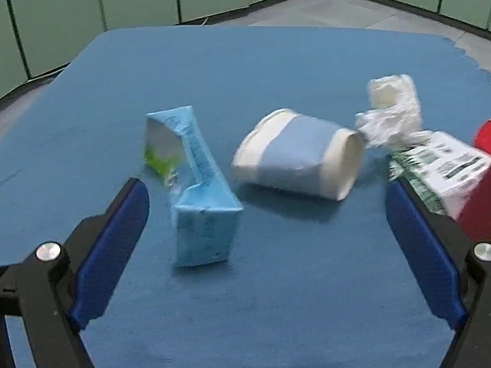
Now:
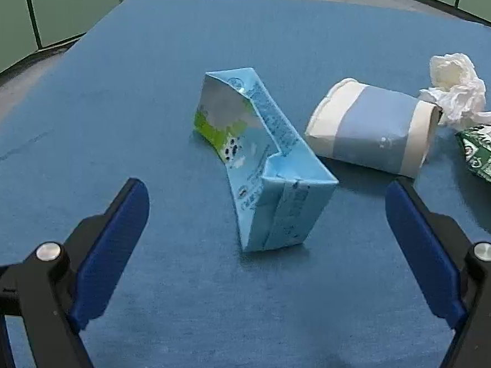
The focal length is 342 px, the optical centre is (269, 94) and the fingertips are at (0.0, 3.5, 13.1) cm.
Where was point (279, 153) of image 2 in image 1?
[199, 184]
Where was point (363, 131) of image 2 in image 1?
[283, 160]
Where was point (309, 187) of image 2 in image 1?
[215, 214]
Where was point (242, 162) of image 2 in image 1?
[179, 190]
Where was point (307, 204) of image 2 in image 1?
[217, 227]
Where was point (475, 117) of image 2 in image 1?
[408, 138]
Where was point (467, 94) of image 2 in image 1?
[396, 118]
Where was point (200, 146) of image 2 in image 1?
[149, 176]
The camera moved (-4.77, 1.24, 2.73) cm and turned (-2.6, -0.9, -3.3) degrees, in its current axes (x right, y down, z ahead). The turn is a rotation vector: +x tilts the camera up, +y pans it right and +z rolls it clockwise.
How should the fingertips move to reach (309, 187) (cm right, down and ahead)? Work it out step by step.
Match in image 1: (215, 214)
Lens distortion: small
Corrected for the turn = (215, 214) rotated by (2.6, 0.9, 3.3) degrees = (215, 193)
Shift in x = 215 − 309 = -94 px
Pixels from centre = 215 − 269 = -54 px
Depth = (focal length × move right − pixels from centre × move ahead) / shift = (342 × (-4.77) − (-54) × 2.73) / (-94) = (-1631.34 − (-147.42)) / (-94) = -1483.92 / (-94) = 15.8 cm
Right of the camera = (x − centre x) × depth / focal length = (309 − 269) × 15.8 / 342 = 1.8 cm
Down from the camera = (y − centre y) × depth / focal length = (187 − 94) × 15.8 / 342 = 4.3 cm
From the fingertips = (right, down, depth) − fingertips = (1.8, 4.3, 15.8) − (0.0, 3.5, 13.1) = (1.8, 0.8, 2.7) cm
If I closed now, would that point be between the fingertips? no
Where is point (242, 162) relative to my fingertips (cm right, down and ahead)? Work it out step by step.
Match in image 1: (179, 190)
Lens distortion: too large to triangulate
Depth ≈ 20.5 cm
Right of the camera = (x − centre x) × depth / focal length = (242 − 269) × 20.5 / 342 = -1.6 cm
Down from the camera = (y − centre y) × depth / focal length = (162 − 94) × 20.5 / 342 = 4.1 cm
From the fingertips = (right, down, depth) − fingertips = (-1.6, 4.1, 20.5) − (0.0, 3.5, 13.1) = (-1.6, 0.6, 7.4) cm
If I closed now, would that point be between the fingertips? no
